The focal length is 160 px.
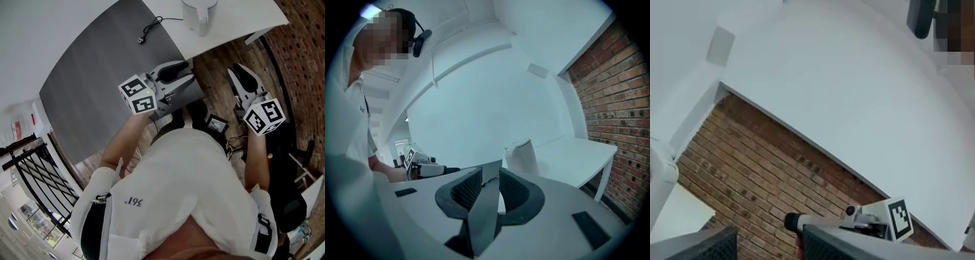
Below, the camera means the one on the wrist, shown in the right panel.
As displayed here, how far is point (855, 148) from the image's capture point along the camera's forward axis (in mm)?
1155

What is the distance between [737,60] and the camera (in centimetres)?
100.4

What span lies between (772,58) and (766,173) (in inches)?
31.43

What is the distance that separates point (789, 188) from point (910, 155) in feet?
3.36

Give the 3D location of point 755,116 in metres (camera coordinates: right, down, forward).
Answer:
(-0.386, -0.101, 1.101)

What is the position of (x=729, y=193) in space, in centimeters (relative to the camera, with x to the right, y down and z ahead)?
(-51.8, 40.6, 91.6)

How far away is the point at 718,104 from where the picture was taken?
3.373ft

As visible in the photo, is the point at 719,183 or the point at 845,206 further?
the point at 845,206

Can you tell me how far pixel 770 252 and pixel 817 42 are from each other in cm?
158.0

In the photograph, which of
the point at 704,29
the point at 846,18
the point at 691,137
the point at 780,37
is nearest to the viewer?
the point at 704,29

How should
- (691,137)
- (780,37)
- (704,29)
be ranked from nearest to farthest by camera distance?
1. (704,29)
2. (691,137)
3. (780,37)

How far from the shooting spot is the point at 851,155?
112.9 centimetres

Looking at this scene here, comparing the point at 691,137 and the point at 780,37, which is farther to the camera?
the point at 780,37

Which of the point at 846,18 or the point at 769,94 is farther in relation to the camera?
the point at 846,18

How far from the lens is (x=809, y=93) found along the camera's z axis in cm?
112.9

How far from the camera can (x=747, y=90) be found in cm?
98.7

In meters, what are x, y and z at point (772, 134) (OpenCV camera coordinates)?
(-0.271, 0.032, 1.110)

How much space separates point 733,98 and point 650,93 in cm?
55.8

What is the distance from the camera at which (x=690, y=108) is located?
775 millimetres

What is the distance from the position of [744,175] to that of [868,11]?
1979 mm

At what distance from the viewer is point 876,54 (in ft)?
4.83

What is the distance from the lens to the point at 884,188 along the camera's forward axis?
1.18 metres

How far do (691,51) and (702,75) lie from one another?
166 millimetres
